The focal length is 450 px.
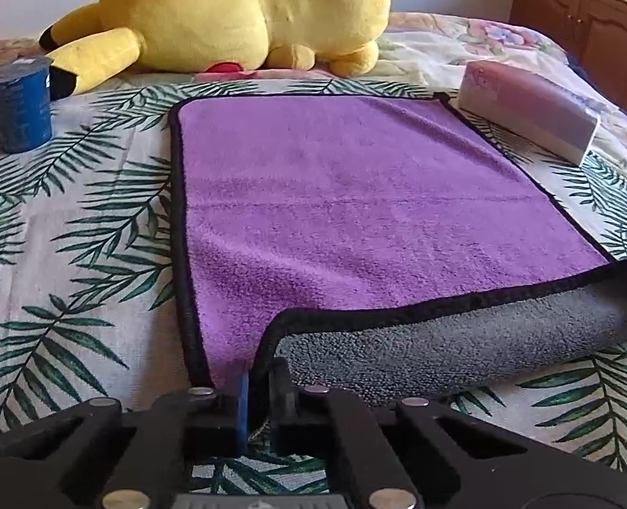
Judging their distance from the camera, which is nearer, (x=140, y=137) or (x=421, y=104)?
(x=140, y=137)

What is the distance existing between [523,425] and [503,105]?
35.7 cm

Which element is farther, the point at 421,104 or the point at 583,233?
the point at 421,104

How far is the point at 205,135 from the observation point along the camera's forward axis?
1.061 ft

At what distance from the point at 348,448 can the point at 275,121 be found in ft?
1.03

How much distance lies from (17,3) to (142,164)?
139.5cm

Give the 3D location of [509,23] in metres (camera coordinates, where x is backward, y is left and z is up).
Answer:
(-1.617, -0.864, 0.982)

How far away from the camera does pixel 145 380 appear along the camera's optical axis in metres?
0.16

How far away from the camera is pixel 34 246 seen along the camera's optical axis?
21.5cm

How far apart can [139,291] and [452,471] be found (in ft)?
0.55

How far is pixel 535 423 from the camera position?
0.560 ft

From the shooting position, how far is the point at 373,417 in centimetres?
9.0

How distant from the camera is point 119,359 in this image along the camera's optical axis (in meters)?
0.17

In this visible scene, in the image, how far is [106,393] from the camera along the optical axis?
15.2 centimetres

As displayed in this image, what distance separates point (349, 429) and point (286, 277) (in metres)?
0.13

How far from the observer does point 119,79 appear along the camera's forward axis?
16.97 inches

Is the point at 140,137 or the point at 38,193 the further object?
the point at 140,137

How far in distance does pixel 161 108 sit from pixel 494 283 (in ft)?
1.01

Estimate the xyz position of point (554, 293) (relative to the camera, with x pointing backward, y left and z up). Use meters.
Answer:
(-0.224, -0.134, -0.020)

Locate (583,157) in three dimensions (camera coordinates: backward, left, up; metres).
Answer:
(-0.391, -0.275, 0.098)

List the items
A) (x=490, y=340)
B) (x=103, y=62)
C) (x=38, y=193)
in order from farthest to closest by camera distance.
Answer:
1. (x=103, y=62)
2. (x=38, y=193)
3. (x=490, y=340)

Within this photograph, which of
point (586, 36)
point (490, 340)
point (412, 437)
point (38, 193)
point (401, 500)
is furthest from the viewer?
point (586, 36)

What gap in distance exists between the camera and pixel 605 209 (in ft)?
1.11
